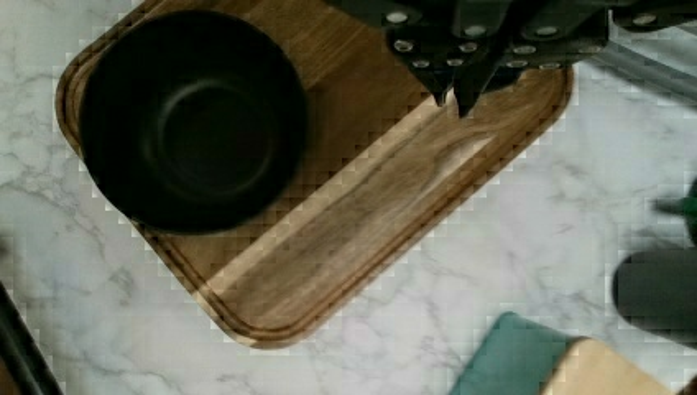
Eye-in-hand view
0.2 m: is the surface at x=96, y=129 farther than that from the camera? Yes
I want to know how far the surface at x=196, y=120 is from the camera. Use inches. Relative to the camera, the surface at x=196, y=120 sits at a depth of 17.4 in.
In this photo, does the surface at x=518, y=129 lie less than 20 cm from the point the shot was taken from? No
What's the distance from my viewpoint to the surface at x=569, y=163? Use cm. The surface at x=569, y=163 is at a depth of 46.2 cm.
